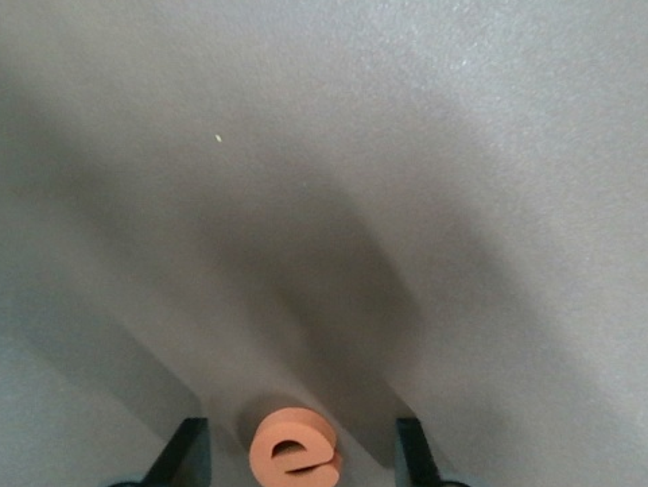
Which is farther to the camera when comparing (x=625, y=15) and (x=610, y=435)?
(x=610, y=435)

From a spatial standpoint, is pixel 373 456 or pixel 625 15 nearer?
pixel 625 15

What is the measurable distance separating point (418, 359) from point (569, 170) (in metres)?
0.063

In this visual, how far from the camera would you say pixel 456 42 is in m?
0.124

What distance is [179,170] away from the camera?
0.452ft

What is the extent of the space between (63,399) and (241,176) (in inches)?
3.51

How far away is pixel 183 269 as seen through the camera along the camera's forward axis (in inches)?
5.68

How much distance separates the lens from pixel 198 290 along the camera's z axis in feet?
0.477

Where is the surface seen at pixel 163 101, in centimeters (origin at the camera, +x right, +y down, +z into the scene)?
(-4.1, -3.6, 13.4)

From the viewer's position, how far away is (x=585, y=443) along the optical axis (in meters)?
0.146

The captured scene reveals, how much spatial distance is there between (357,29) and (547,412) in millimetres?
115

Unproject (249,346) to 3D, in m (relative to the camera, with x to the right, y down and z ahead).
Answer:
(-0.021, 0.029, 0.148)

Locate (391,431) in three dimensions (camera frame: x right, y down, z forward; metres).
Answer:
(0.020, 0.054, 0.150)

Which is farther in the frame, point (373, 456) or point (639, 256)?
point (373, 456)

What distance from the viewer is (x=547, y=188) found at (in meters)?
0.130

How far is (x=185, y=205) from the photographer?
140 mm

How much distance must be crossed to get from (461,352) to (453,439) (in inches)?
1.07

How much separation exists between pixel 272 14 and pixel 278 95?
0.019 m

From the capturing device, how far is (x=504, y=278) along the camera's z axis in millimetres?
136

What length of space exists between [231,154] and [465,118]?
60mm

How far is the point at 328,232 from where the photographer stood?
0.453 feet
